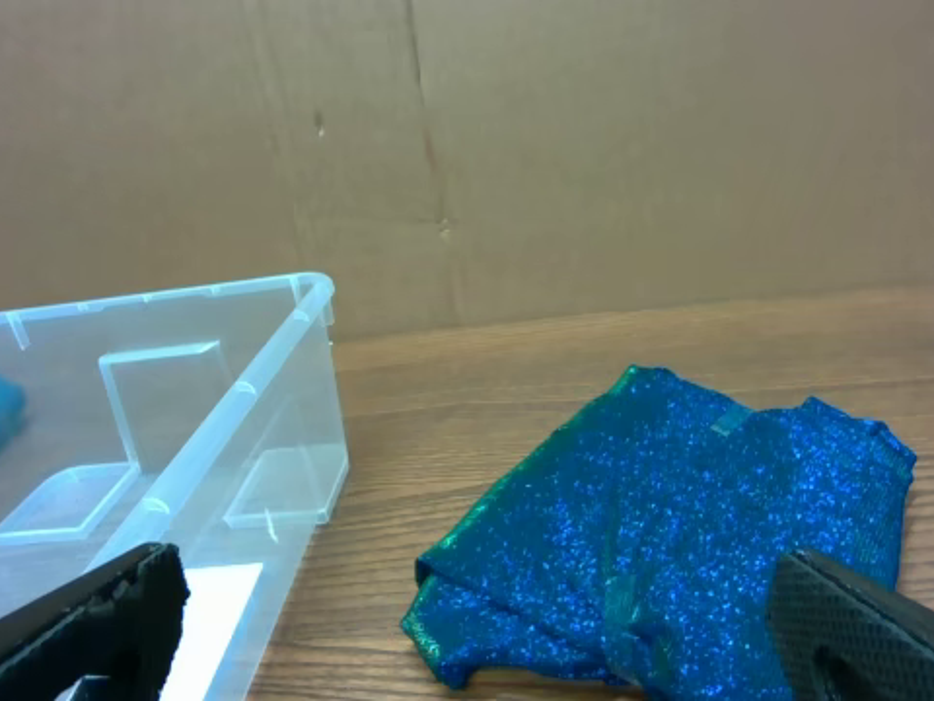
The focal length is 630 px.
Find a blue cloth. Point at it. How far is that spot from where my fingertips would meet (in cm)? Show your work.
Where the fingertips would meet: pixel (473, 579), depth ≈ 9.5 cm
Blue cloth: pixel (594, 577), depth ≈ 28.5 cm
Ahead = object depth - fingertip depth = 28.5 - 9.5 = 19.0 cm
Right of the fingertips ≈ 5.4 cm
Down from the fingertips ≈ 6.9 cm
Total distance = √(ahead² + right² + down²) = √(19.0² + 5.4² + 6.9²) = 20.9 cm
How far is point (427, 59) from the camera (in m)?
0.55
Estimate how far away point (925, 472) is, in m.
0.36
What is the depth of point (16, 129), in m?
0.61
